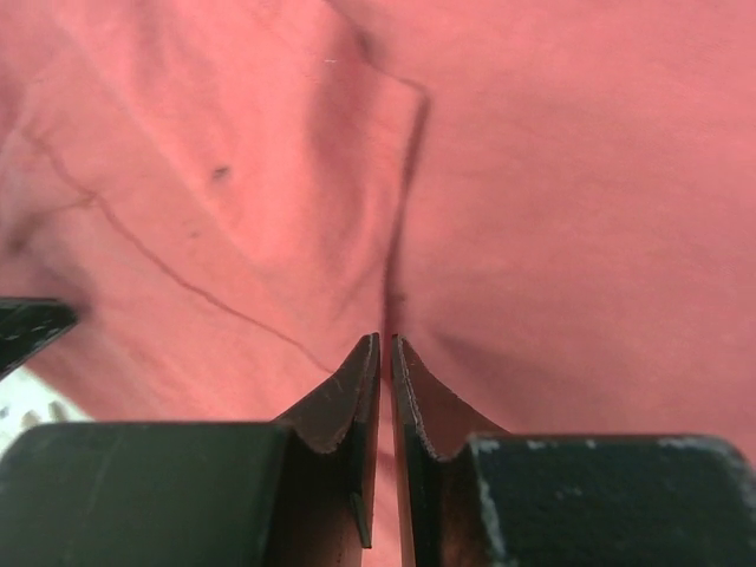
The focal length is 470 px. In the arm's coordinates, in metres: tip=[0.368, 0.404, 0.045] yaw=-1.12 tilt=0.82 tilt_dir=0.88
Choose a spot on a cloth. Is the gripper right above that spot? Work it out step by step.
Cloth: at (253, 186)
Where the gripper would land: (413, 329)
Error right in the image: about -0.056 m
Error up in the image: about 0.053 m
Image right, in the arm's axes = (cos(yaw), sin(yaw)) = (cos(-1.12), sin(-1.12)) = (0.436, -0.900)
Image up, in the arm's axes = (-sin(yaw), cos(yaw)) = (0.900, 0.436)
Move = error right * image right + error up * image up = -0.056 * (0.436, -0.900) + 0.053 * (0.900, 0.436) = (0.023, 0.074) m
Goal = tip + move = (0.368, 0.404) + (0.023, 0.074) = (0.391, 0.478) m
Distance to move = sqrt(0.023^2 + 0.074^2) = 0.077 m
Lined up (within 0.02 m)? 0.077 >= 0.02, so no
